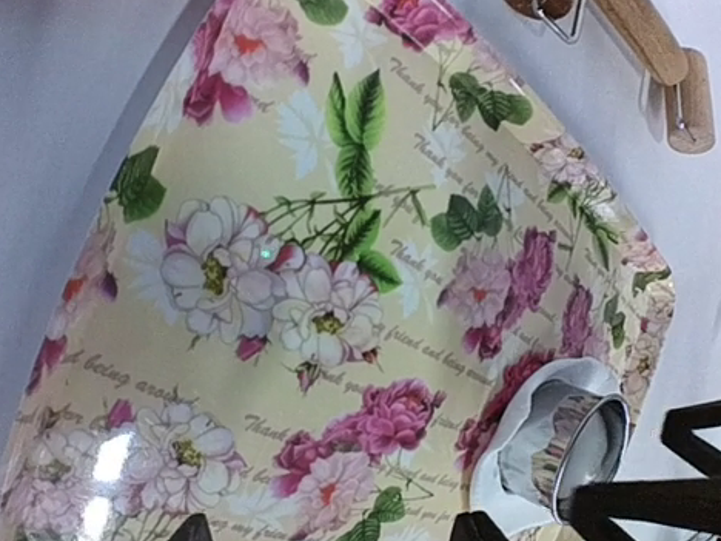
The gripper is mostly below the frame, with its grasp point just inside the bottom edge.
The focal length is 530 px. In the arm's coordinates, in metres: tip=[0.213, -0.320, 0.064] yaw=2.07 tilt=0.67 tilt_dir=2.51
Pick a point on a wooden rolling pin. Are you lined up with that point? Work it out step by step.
Wooden rolling pin: at (617, 3)
Going straight down, the gripper lands at: (215, 422)
Offset right in the image ≈ 0.190 m
Offset up in the image ≈ 0.157 m
Image right, in the arm's axes = (cos(yaw), sin(yaw)) = (cos(2.07), sin(2.07)) = (-0.479, 0.878)
Image up, in the arm's axes = (-sin(yaw), cos(yaw)) = (-0.878, -0.479)
Move = offset right * image right + offset up * image up = 0.190 * (-0.479, 0.878) + 0.157 * (-0.878, -0.479) = (-0.229, 0.092) m
New position = tip + move = (0.213, -0.320) + (-0.229, 0.092) = (-0.016, -0.228) m
Distance to move = sqrt((-0.229)^2 + 0.092^2) = 0.247 m
Lined up (within 0.02 m)? 0.247 >= 0.02, so no
